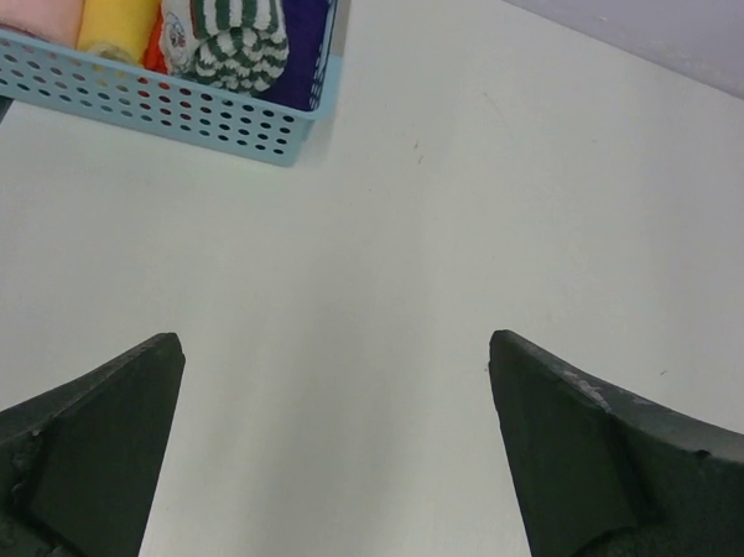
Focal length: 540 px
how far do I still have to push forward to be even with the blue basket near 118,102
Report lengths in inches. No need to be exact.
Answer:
11
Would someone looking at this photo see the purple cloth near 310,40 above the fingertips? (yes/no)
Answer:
yes
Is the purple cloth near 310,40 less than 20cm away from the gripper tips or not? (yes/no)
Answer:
no
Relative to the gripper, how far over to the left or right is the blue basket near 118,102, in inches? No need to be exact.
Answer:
left 7
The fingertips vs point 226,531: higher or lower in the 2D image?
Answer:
higher
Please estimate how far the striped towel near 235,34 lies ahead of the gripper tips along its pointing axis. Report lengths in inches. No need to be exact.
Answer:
10
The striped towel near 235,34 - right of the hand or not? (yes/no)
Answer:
no
